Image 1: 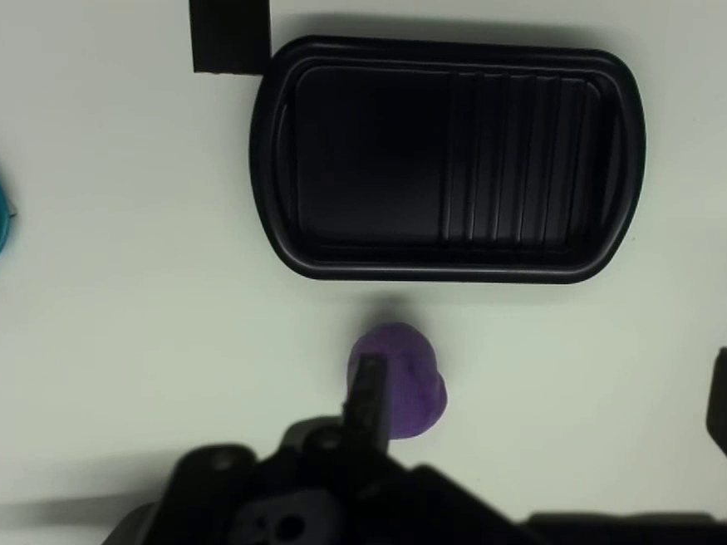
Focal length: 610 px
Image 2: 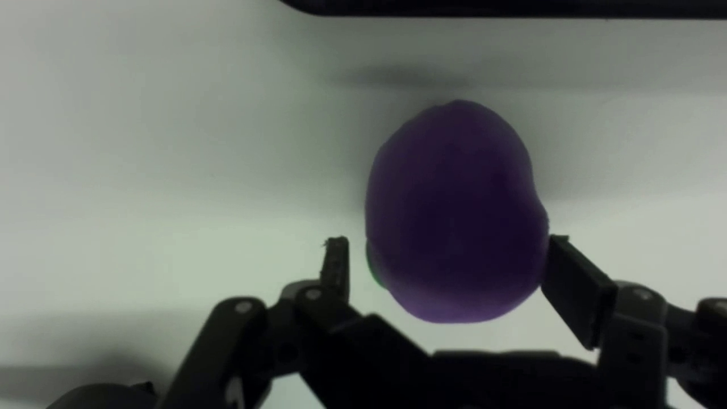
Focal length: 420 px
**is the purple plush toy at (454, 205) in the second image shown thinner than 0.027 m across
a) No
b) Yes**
a

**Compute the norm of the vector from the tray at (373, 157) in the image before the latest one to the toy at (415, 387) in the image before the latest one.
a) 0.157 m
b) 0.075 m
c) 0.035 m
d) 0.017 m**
a

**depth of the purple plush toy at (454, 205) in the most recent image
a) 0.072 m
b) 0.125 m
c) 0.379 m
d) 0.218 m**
b

